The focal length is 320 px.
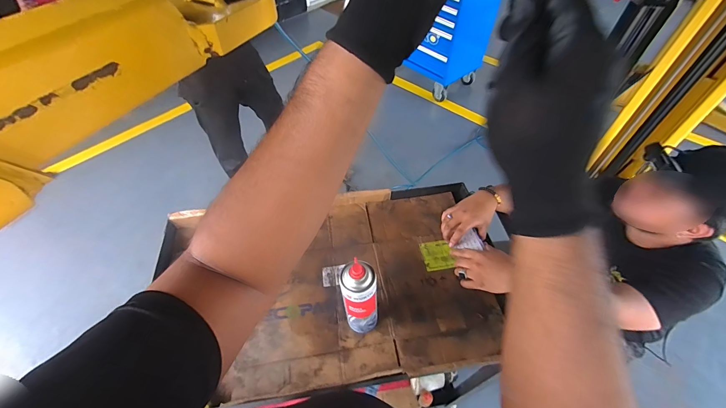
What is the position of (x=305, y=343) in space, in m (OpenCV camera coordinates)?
(-0.122, 0.296, 0.688)

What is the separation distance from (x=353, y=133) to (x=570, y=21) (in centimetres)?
15.3

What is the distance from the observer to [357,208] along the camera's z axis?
0.905 m

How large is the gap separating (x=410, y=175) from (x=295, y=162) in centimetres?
168.9

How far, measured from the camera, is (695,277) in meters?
0.790

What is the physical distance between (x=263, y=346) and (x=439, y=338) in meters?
0.379

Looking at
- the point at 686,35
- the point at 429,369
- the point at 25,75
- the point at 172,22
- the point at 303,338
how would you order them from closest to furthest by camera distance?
the point at 25,75 < the point at 172,22 < the point at 429,369 < the point at 303,338 < the point at 686,35

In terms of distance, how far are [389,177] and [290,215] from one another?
5.700ft

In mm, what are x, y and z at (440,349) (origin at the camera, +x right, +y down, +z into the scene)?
(164, 308, 686)

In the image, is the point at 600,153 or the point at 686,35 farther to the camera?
the point at 600,153

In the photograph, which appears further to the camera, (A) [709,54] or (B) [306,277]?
(A) [709,54]

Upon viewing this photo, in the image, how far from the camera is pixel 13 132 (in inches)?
7.20

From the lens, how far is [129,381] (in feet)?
0.835

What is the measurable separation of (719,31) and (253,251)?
1962 mm

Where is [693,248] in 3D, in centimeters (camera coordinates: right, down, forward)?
(80.6, 10.9, 79.1)

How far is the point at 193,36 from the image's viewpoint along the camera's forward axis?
0.860 ft

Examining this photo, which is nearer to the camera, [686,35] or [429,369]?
[429,369]

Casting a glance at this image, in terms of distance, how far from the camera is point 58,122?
0.201 m

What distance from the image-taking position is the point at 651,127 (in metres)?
1.609

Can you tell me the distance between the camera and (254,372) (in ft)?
2.140

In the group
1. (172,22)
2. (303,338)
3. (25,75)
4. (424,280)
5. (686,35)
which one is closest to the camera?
(25,75)

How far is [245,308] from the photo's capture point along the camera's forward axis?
0.271 meters

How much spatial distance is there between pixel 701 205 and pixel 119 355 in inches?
41.12
